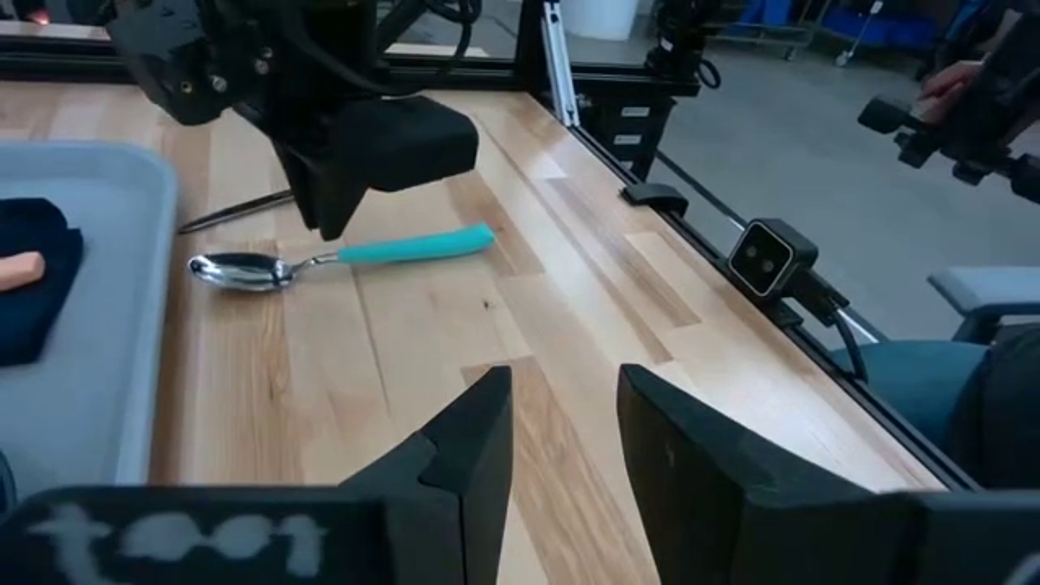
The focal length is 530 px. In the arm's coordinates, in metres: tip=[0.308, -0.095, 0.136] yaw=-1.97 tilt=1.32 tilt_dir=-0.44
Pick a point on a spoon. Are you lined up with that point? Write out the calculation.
Spoon: pixel (239, 270)
Going straight down, the gripper lands: below the picture
Gap right in the picture: about -0.165 m
Gap up in the picture: about 0.185 m
Picture right, in the arm's axes = (cos(yaw), sin(yaw)) = (cos(-1.97), sin(-1.97)) = (-0.389, -0.921)
Picture up, in the arm's axes = (-sin(yaw), cos(yaw)) = (0.921, -0.389)
Move = gap right * picture right + gap up * picture up = -0.165 * (-0.389, -0.921) + 0.185 * (0.921, -0.389) = (0.235, 0.080) m
Goal = tip + move = (0.308, -0.095) + (0.235, 0.080) = (0.543, -0.015) m
Distance to move = sqrt(0.235^2 + 0.080^2) = 0.248 m
Lined up (within 0.02 m)? 0.248 >= 0.02, so no
